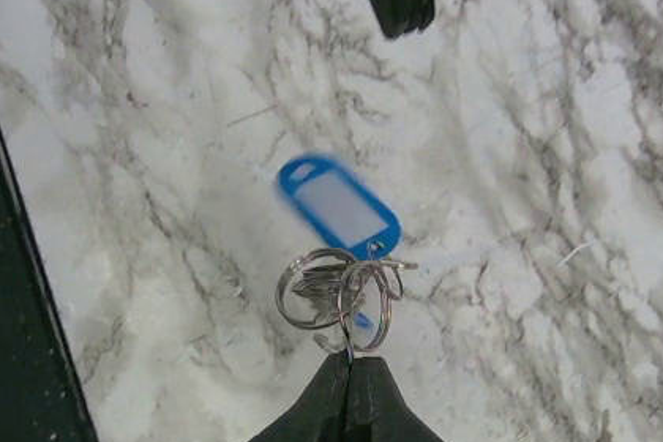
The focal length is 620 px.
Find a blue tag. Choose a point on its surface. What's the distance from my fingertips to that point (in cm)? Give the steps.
Where the fingertips would meet: at (353, 365), depth ≈ 14.9 cm
Blue tag: at (327, 194), depth ≈ 37.1 cm
Forward = object depth − fingertip depth = 37.1 − 14.9 = 22.2 cm
Right of the fingertips ≈ -2.5 cm
Down from the fingertips ≈ -7.4 cm
Distance = √(forward² + right² + down²) = √(22.2² + (-2.5)² + (-7.4)²) = 23.5 cm
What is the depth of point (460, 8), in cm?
39.4
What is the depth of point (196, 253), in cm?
35.9
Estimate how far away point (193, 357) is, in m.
0.354
